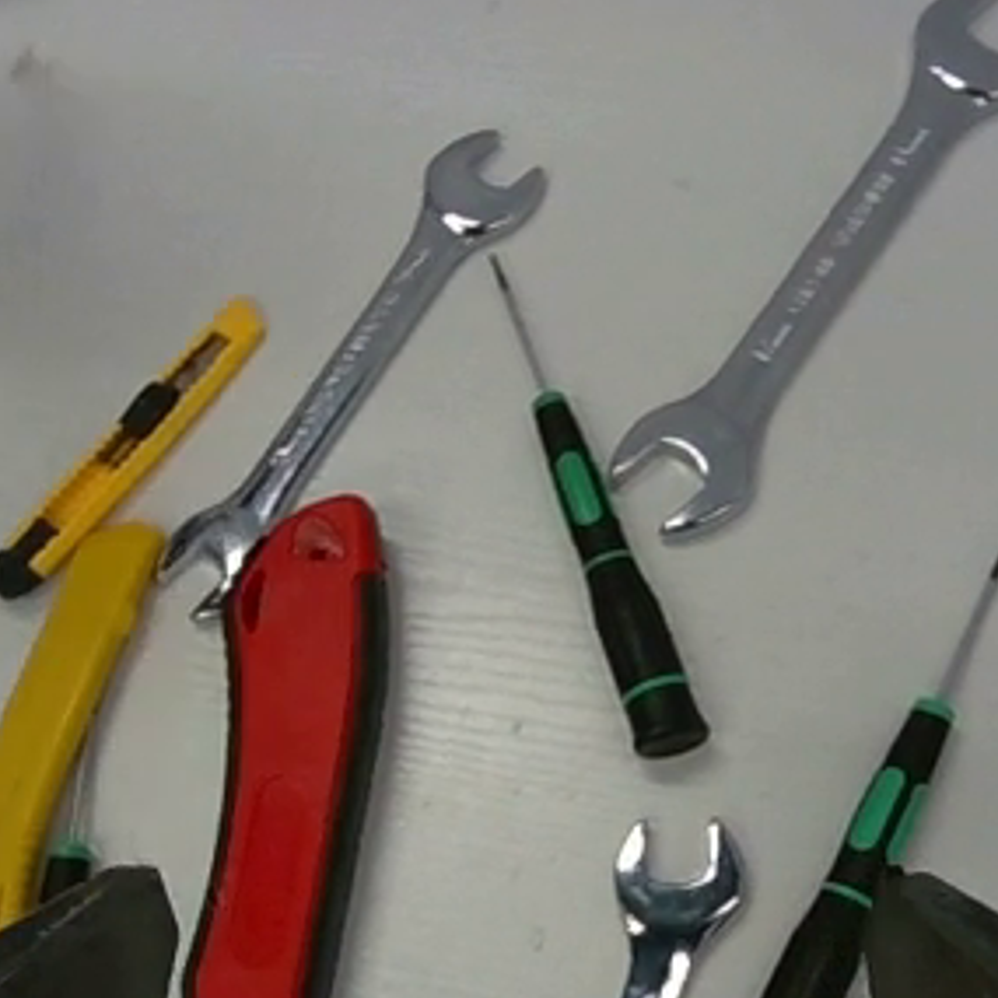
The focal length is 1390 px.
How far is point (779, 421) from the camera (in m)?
0.342
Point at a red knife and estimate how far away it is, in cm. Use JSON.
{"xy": [306, 607], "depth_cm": 32.2}
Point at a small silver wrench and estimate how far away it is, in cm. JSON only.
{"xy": [463, 208], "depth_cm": 37.1}
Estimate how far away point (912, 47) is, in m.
0.370
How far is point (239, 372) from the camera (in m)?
0.367
